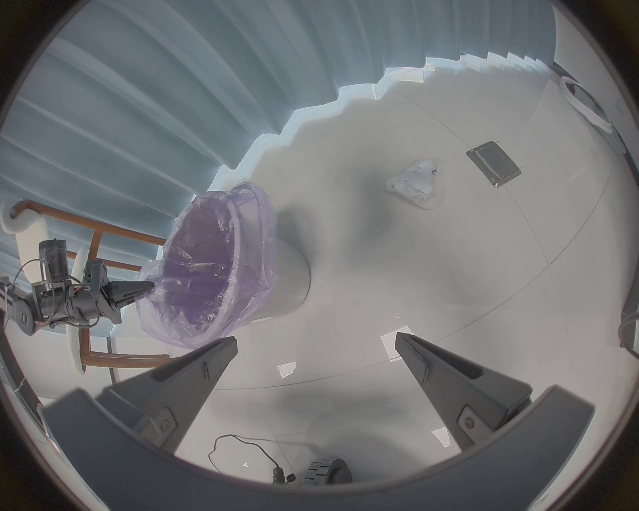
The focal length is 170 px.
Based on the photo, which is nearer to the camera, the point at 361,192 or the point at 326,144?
the point at 361,192

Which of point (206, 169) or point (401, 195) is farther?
point (206, 169)

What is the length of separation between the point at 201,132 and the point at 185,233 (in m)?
0.417

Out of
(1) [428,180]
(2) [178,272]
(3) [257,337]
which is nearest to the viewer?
(2) [178,272]

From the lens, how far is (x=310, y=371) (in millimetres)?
349

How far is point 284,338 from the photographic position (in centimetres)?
39.2

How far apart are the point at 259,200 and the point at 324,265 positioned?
22.2 cm

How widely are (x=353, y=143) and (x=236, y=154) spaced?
427 mm

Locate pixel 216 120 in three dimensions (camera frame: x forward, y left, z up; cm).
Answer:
(42.3, 33.8, 44.3)

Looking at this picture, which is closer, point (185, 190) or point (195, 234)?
point (195, 234)

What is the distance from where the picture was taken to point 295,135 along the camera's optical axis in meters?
0.537

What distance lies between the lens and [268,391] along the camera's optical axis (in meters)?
0.376

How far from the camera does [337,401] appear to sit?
30.8 centimetres

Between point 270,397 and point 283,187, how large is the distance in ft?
1.962

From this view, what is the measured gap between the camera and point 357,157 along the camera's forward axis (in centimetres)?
42.3

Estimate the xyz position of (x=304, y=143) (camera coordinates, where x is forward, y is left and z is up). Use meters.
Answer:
(0.510, 0.048, 0.373)

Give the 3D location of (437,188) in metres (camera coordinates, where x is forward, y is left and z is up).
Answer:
(0.327, -0.269, 0.152)

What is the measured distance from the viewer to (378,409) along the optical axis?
0.891 ft

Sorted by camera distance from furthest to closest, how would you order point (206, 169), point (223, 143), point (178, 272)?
point (206, 169) → point (223, 143) → point (178, 272)

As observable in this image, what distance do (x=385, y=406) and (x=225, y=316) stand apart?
1.164 ft

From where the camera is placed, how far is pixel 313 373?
0.345 metres

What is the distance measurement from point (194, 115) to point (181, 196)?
14.96 inches

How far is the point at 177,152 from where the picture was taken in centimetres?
45.0
